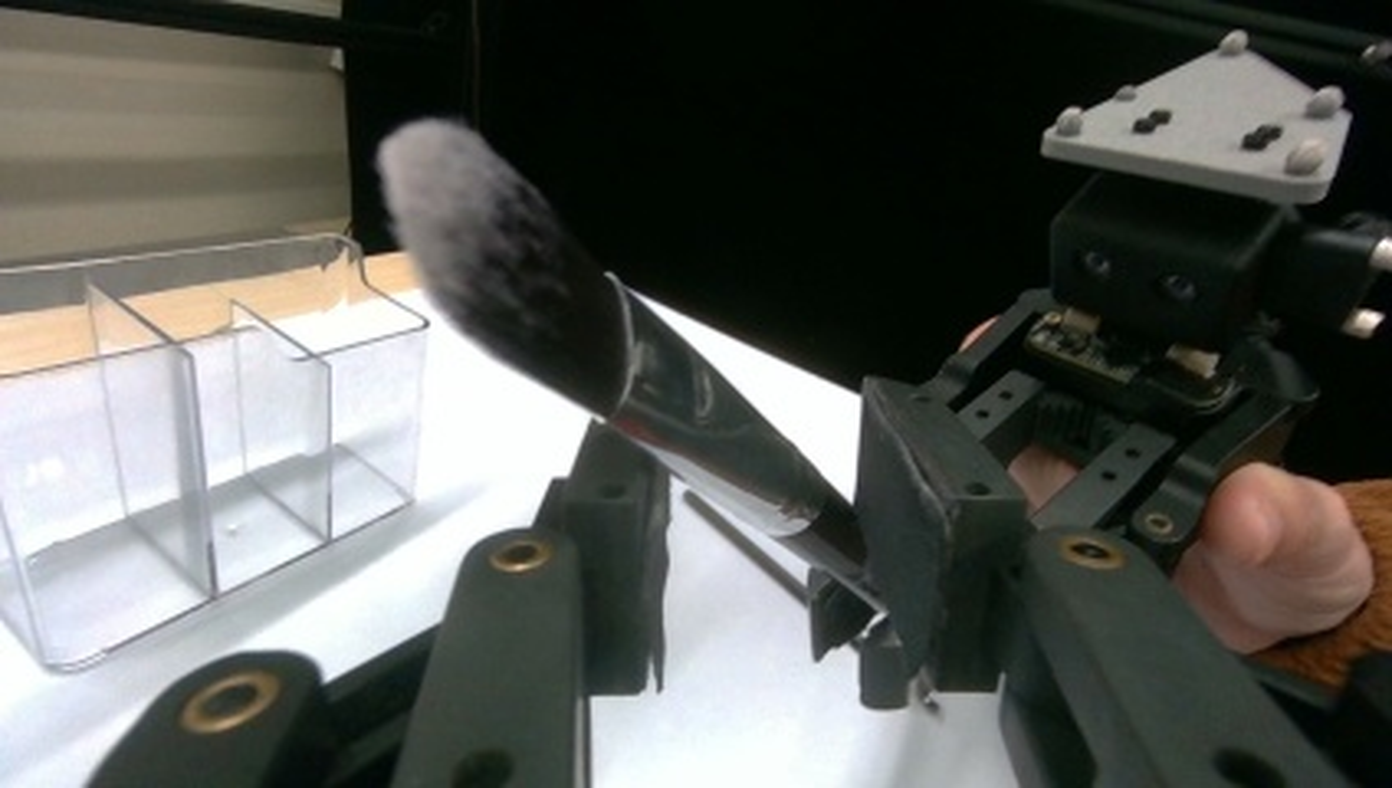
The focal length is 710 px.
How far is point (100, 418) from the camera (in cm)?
18.3
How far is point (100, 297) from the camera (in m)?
0.213
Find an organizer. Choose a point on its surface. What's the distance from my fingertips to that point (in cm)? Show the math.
Where the fingertips would meet: at (757, 441), depth: about 11.4 cm
Organizer: at (215, 369), depth: about 20.2 cm
Forward = object depth - fingertip depth = 20.2 - 11.4 = 8.8 cm
Right of the fingertips: about -14.7 cm
Down from the fingertips: about -1.5 cm
Distance = sqrt(forward^2 + right^2 + down^2) = sqrt(8.8^2 + (-14.7)^2 + (-1.5)^2) = 17.2 cm
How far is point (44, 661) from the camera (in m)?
0.206
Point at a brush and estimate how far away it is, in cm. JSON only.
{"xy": [520, 287], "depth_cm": 5.6}
